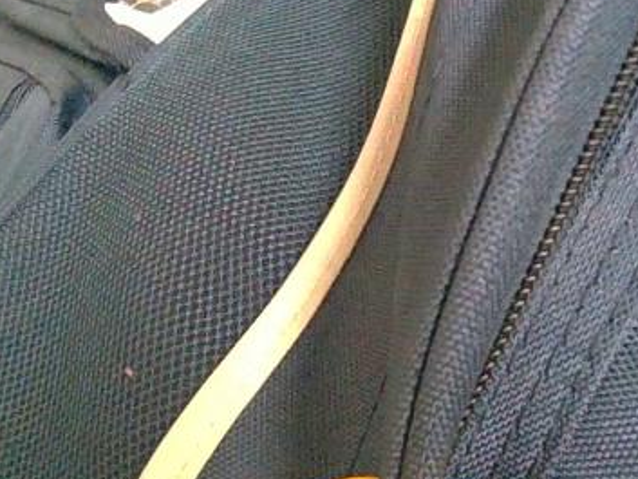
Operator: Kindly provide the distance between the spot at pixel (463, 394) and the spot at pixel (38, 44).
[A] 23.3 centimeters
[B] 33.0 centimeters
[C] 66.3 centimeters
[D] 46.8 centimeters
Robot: A
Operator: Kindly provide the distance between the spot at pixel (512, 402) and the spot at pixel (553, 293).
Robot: 1.4 centimeters
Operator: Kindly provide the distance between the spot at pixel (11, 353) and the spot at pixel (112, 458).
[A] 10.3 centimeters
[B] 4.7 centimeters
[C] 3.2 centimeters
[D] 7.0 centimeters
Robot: C
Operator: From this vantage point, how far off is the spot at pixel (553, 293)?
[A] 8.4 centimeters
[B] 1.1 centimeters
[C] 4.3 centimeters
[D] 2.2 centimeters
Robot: A
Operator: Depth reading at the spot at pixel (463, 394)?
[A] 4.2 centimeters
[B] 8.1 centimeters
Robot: B
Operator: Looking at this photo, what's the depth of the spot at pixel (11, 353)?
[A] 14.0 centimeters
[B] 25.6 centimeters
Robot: A
